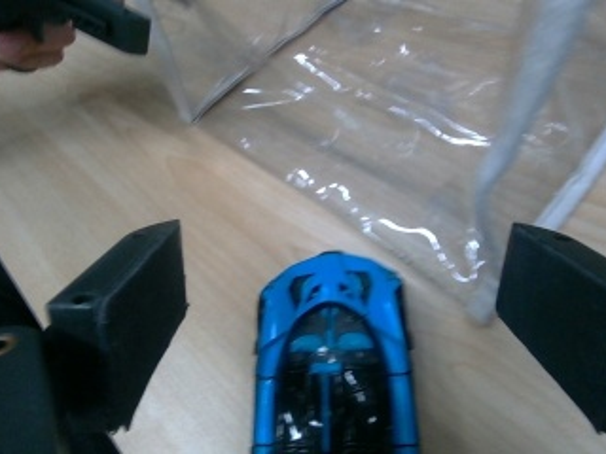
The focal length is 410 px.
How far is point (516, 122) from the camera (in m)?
0.246
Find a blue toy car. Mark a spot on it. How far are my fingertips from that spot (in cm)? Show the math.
Where the fingertips would meet: at (333, 250), depth: about 11.2 cm
Blue toy car: at (336, 403), depth: about 15.0 cm
Ahead = object depth - fingertip depth = 15.0 - 11.2 = 3.8 cm
Right of the fingertips: about 0.4 cm
Down from the fingertips: about 5.8 cm
Straight-line distance = sqrt(ahead^2 + right^2 + down^2) = sqrt(3.8^2 + 0.4^2 + 5.8^2) = 6.9 cm
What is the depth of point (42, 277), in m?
0.259
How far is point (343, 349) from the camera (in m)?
0.169
